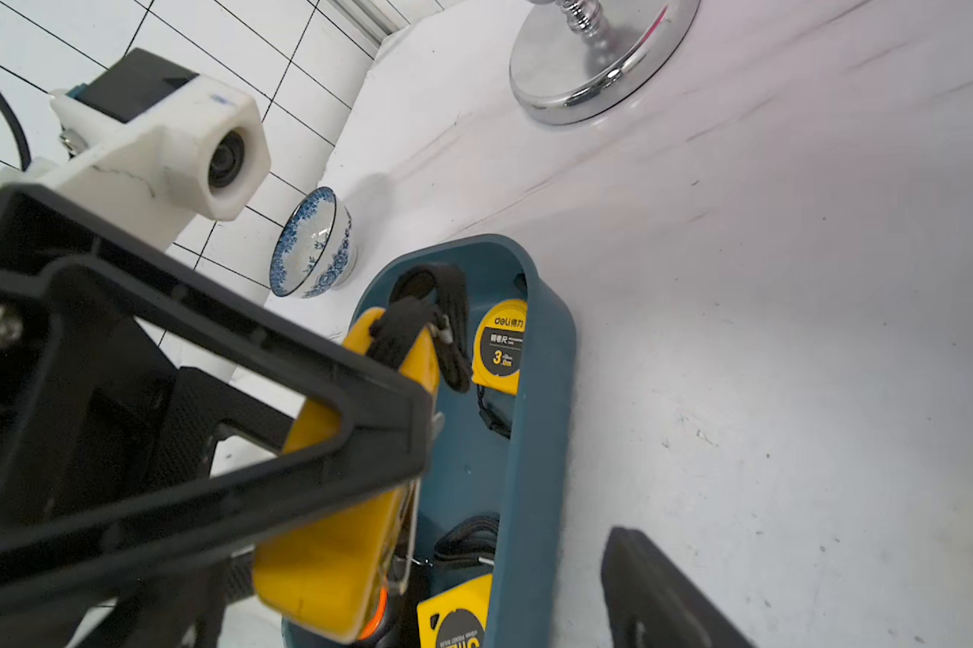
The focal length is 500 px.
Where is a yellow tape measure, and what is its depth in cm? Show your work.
Location: (500, 329)
Edges: (494, 389), (503, 301)
Apparent span = √((503 - 494)² + (389 - 301)²) = 88 px
Physical span ≈ 5.3 cm
Depth = focal length · physical span / apparent span = 500 · 5.3 / 88 = 30.1 cm
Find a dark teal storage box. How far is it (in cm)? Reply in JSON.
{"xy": [490, 474], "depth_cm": 31.1}
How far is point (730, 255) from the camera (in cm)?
26.0
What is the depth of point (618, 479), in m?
0.257
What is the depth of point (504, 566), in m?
0.212
